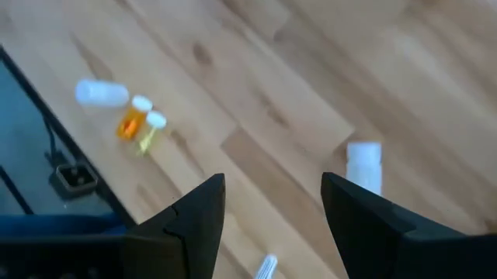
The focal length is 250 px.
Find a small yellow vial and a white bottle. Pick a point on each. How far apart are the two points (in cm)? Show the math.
Small yellow vial: pixel (132, 122), depth ≈ 35.8 cm
White bottle: pixel (102, 93), depth ≈ 32.5 cm
Difference across the image ≈ 4.3 cm
Depth difference = 35.8 - 32.5 = 3.3 cm
Total distance = sqrt(difference across the image^2 + depth difference^2) = sqrt(4.3^2 + 3.3^2) = 5.4 cm
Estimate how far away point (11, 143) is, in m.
0.459
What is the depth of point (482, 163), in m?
0.243
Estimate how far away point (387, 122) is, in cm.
26.6
